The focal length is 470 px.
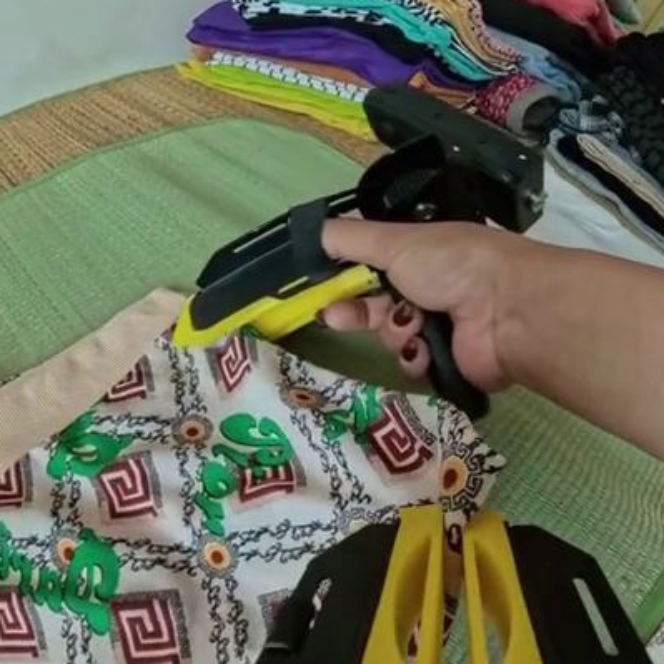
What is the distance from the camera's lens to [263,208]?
0.531 meters

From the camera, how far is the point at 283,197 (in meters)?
0.554

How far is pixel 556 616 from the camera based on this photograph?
0.068 metres

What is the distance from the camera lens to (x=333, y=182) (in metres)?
0.598

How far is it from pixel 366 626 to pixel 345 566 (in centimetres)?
1.8

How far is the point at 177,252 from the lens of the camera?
46.0 cm

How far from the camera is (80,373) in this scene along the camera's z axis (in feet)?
1.119

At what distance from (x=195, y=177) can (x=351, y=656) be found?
0.574 meters

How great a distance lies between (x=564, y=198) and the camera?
2.194 ft

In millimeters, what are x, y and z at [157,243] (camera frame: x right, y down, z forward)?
(-169, -94, 466)

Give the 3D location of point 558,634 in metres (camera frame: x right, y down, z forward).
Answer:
(0.039, 0.052, 0.064)

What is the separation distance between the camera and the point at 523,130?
0.850m

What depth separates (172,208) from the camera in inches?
20.08

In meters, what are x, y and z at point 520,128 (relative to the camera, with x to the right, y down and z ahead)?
(0.317, -0.408, 0.846)
